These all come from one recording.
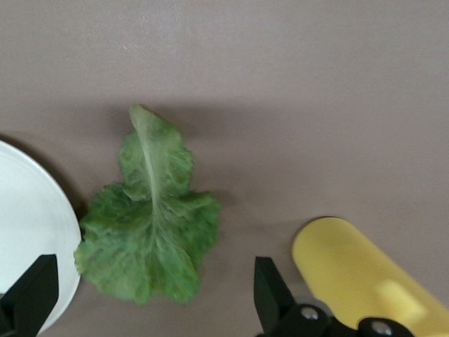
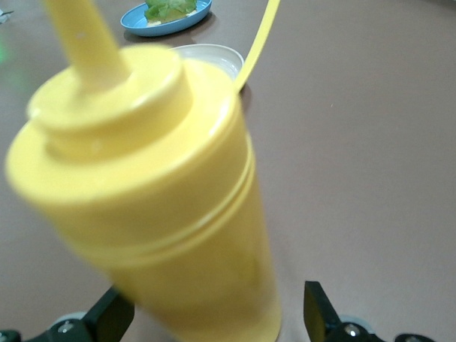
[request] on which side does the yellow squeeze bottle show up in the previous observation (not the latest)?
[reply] Right
